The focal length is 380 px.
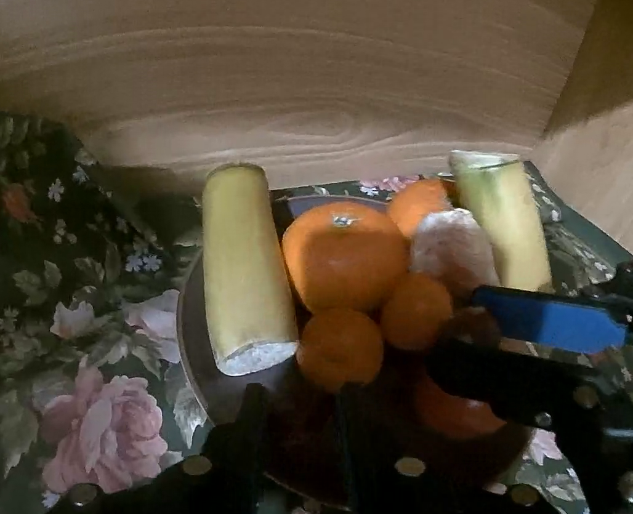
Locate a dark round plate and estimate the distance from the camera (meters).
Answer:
(189, 325), 0.153 meters

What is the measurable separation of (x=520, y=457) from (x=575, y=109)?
37.6 cm

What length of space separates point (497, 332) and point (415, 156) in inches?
9.48

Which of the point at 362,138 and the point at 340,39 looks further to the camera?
the point at 362,138

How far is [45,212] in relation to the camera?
15.2cm

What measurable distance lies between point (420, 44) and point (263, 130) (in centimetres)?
13.7

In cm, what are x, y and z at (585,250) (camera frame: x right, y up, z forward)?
(28.6, 1.6, 32.8)

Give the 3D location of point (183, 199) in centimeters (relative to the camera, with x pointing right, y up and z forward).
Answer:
(-8.6, 3.9, 23.4)

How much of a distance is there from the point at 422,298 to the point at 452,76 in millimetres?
226

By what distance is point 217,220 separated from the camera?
0.558 feet

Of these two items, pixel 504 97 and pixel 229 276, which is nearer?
pixel 229 276

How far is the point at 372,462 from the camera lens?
0.077 m

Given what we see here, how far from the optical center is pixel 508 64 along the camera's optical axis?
28.8 cm

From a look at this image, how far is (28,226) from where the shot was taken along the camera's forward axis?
13.8 cm

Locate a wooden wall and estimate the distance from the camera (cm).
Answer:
(305, 55), 22.2 cm

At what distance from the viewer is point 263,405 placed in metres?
0.105

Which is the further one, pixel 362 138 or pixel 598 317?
pixel 362 138

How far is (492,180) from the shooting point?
0.151m

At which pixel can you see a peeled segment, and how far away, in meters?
[452,248], 0.155 meters

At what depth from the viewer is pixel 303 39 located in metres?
0.213
